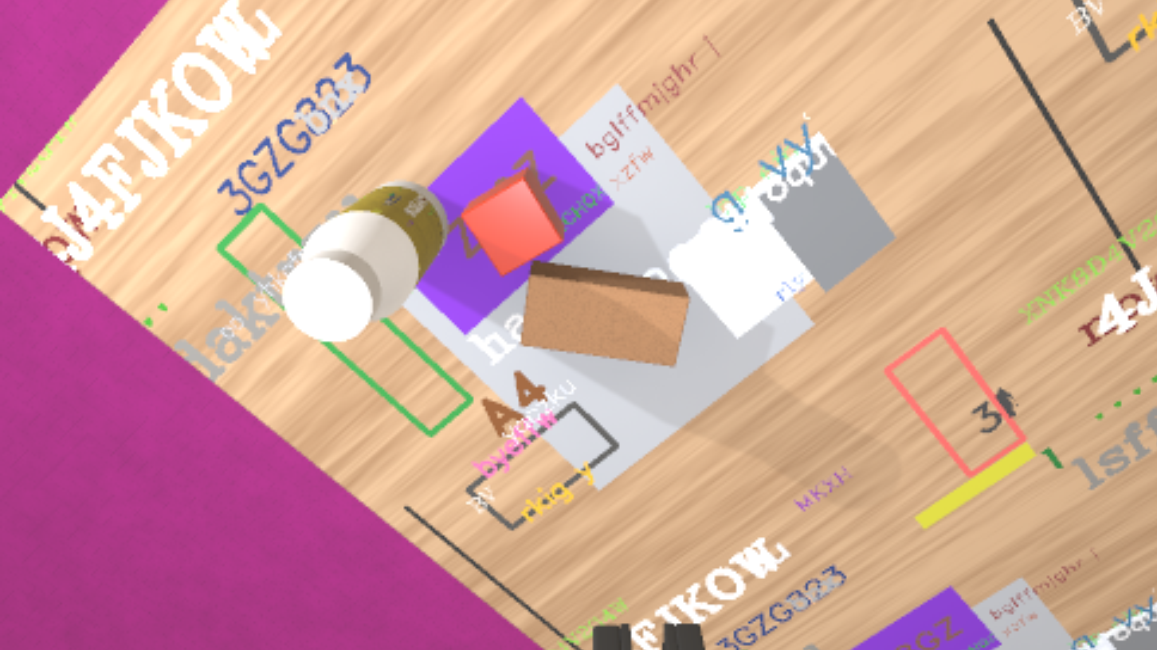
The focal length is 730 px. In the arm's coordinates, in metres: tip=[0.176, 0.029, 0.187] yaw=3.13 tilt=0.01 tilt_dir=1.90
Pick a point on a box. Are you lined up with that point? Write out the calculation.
Box: at (603, 314)
Spot straight below the gripper: (602, 247)
Gap right in the image ≈ 0.000 m
Gap up in the image ≈ -0.026 m
Image right, in the arm's axes = (cos(yaw), sin(yaw)) = (cos(3.13), sin(3.13)) = (-1.000, 0.012)
Image up, in the arm's axes = (-sin(yaw), cos(yaw)) = (-0.012, -1.000)
Move = gap right × image right + gap up × image up = 0.000 × (-1.000, 0.012) + (-0.026) × (-0.012, -1.000) = (0.000, 0.026) m
Target = tip + move = (0.176, 0.029) + (0.000, 0.026) = (0.176, 0.055) m
Distance to move = √(0.000² + 0.026²) = 0.026 m
Lined up (within 0.02 m)? 0.026 ≥ 0.02, so no
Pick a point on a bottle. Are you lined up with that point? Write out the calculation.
Bottle: at (364, 261)
Spot straight below the gripper: (602, 247)
Gap right in the image ≈ -0.087 m
Gap up in the image ≈ 0.023 m
Image right, in the arm's axes = (cos(yaw), sin(yaw)) = (cos(3.13), sin(3.13)) = (-1.000, 0.012)
Image up, in the arm's axes = (-sin(yaw), cos(yaw)) = (-0.012, -1.000)
Move = gap right × image right + gap up × image up = -0.087 × (-1.000, 0.012) + 0.023 × (-0.012, -1.000) = (0.087, -0.024) m
Target = tip + move = (0.176, 0.029) + (0.087, -0.024) = (0.263, 0.005) m
Distance to move = √(0.087² + (-0.024)²) = 0.090 m
Lined up (within 0.02 m)? 0.090 ≥ 0.02, so no
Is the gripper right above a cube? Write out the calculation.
Cube: at (515, 221)
Spot straight below the gripper: (602, 247)
Gap right in the image ≈ -0.040 m
Gap up in the image ≈ 0.022 m
Image right, in the arm's axes = (cos(yaw), sin(yaw)) = (cos(3.13), sin(3.13)) = (-1.000, 0.012)
Image up, in the arm's axes = (-sin(yaw), cos(yaw)) = (-0.012, -1.000)
Move = gap right × image right + gap up × image up = -0.040 × (-1.000, 0.012) + 0.022 × (-0.012, -1.000) = (0.040, -0.022) m
Target = tip + move = (0.176, 0.029) + (0.040, -0.022) = (0.216, 0.007) m
Distance to move = √(0.040² + (-0.022)²) = 0.046 m
Lined up (within 0.02 m)? 0.046 ≥ 0.02, so no
